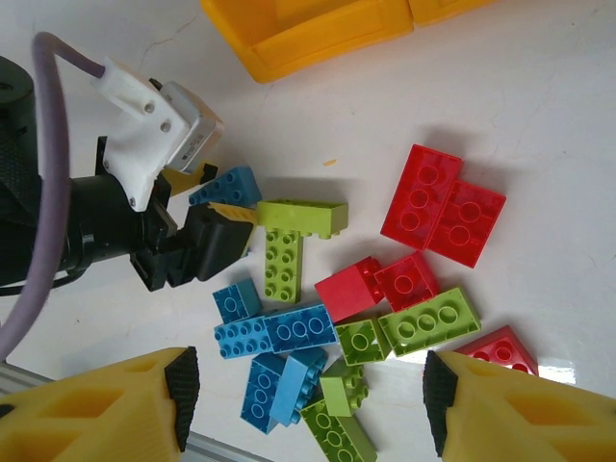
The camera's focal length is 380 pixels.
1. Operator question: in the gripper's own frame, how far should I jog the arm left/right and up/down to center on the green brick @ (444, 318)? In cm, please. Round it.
9 centimetres to the right; 10 centimetres down.
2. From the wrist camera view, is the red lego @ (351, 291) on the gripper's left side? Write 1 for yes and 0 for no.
0
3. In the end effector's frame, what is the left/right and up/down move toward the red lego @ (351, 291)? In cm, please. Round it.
3 centimetres to the right; 9 centimetres down.
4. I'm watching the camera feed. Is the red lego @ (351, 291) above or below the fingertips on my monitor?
Above.
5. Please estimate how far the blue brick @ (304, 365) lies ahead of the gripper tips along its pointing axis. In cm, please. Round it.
15 centimetres.
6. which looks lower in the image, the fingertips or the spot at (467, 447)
The spot at (467, 447).
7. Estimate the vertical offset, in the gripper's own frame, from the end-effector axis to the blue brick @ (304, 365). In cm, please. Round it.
15 centimetres down.
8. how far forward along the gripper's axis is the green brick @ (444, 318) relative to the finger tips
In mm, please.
137 millimetres.
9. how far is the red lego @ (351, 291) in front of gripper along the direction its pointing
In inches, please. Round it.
6 inches.
